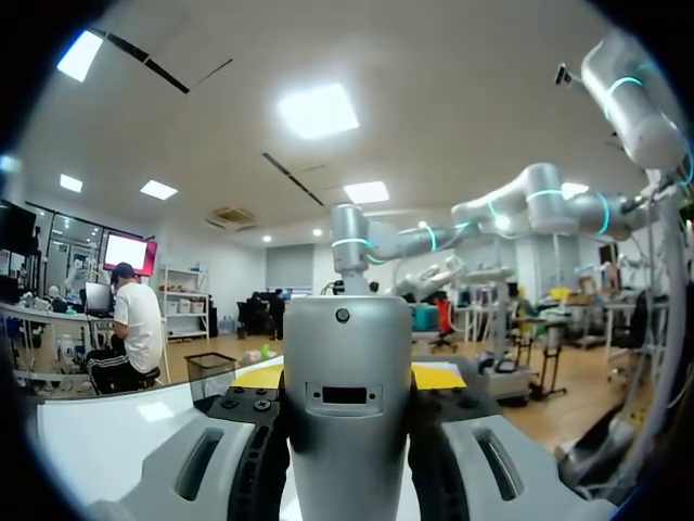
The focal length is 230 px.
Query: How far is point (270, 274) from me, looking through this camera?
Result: 19.4 feet
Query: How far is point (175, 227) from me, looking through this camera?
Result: 12.6 feet
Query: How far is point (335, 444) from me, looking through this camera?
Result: 0.2 feet
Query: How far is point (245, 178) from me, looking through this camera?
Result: 9.2 feet
